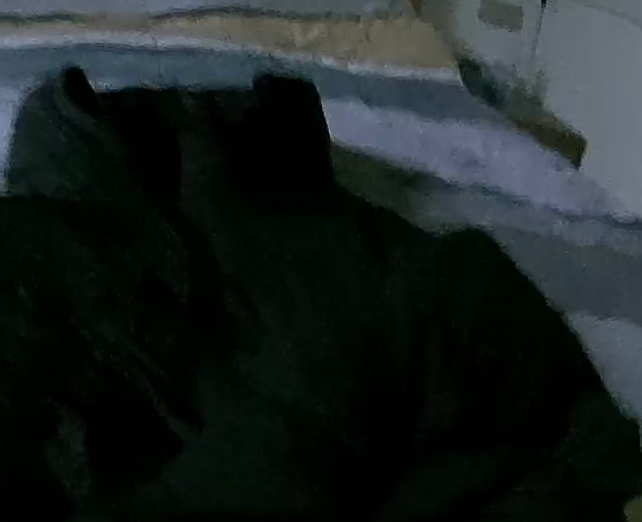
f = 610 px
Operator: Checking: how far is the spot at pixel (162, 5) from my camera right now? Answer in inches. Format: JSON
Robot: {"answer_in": 51.4}
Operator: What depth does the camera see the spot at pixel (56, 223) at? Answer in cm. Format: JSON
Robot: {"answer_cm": 38.9}
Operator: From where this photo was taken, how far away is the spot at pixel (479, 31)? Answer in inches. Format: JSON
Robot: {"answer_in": 75.8}
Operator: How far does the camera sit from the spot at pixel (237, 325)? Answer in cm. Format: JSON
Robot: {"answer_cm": 36.0}
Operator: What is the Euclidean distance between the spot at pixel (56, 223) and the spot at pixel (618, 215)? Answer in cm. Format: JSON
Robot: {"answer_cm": 77.6}
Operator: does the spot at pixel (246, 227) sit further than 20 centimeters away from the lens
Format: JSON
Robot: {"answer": true}
